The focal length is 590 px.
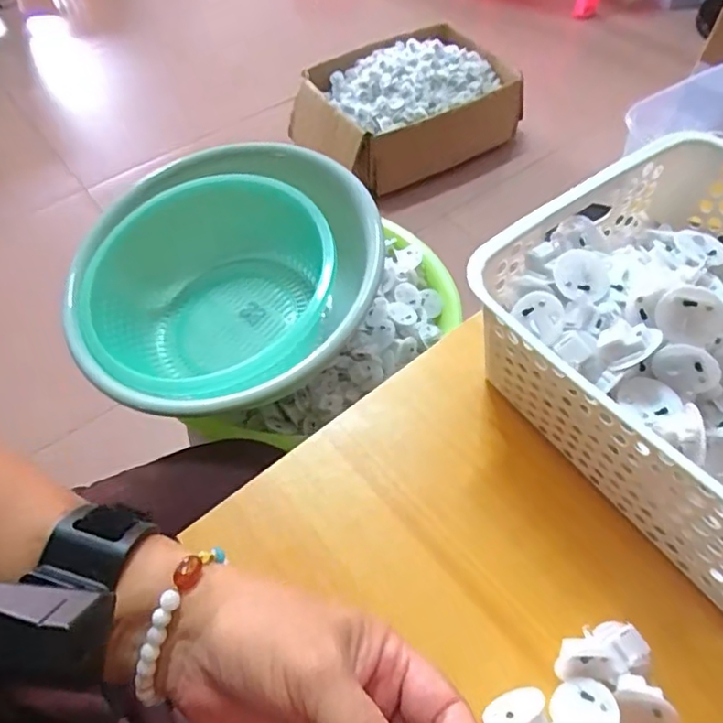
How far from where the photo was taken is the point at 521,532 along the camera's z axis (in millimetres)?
373

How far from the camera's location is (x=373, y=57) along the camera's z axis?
146.3 cm

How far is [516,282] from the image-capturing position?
1.209ft

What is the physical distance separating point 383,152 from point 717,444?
3.586ft

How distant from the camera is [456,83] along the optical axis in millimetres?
1418

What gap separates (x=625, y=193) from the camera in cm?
40.0

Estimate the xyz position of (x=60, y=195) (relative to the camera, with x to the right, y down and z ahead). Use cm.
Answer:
(-66.6, -36.8, 131.2)

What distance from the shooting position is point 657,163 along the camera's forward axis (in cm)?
39.6

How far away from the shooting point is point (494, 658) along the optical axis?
333 mm

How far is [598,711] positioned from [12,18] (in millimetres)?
1962

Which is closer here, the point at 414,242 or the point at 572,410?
the point at 572,410

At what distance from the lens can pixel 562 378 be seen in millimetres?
322

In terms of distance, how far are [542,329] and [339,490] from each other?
16.7 centimetres

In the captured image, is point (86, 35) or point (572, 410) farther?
point (86, 35)

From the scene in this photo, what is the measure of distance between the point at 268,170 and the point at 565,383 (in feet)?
1.30

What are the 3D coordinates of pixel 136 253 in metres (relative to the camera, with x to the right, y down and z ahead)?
(-0.234, -0.113, 0.617)

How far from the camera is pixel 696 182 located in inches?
15.97

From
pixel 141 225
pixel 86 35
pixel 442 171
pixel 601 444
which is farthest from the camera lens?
pixel 86 35

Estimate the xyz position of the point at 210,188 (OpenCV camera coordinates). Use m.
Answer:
(-0.152, -0.173, 0.593)

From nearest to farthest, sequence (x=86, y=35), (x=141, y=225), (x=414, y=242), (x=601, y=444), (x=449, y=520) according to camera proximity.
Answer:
(x=601, y=444) → (x=449, y=520) → (x=141, y=225) → (x=414, y=242) → (x=86, y=35)

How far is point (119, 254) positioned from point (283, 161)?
194mm

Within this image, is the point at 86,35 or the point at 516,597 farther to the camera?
the point at 86,35

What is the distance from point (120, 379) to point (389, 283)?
0.30m
